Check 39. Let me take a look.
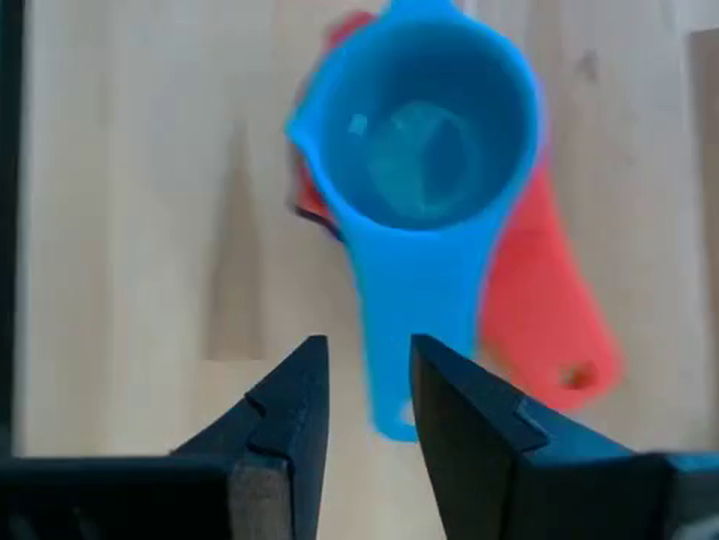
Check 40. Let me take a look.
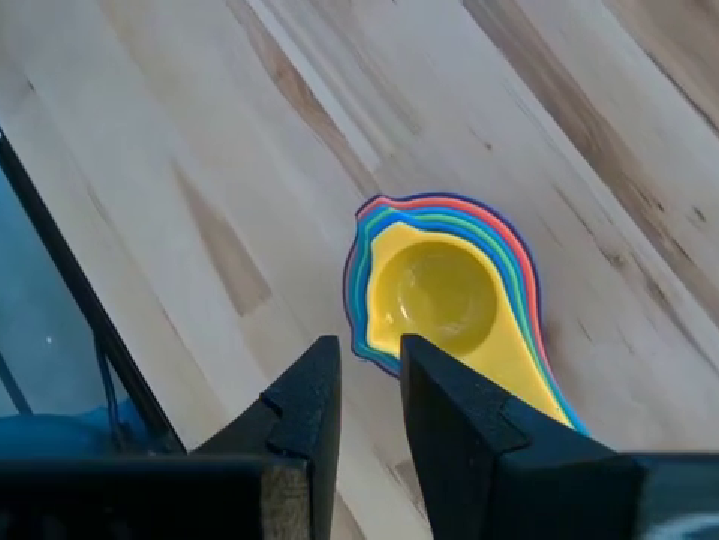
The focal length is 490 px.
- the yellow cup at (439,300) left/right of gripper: right
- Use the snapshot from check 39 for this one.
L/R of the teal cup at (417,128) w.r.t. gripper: right
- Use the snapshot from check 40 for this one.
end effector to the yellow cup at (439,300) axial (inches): 3.5
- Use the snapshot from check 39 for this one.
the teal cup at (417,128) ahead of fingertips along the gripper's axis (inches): 3.5
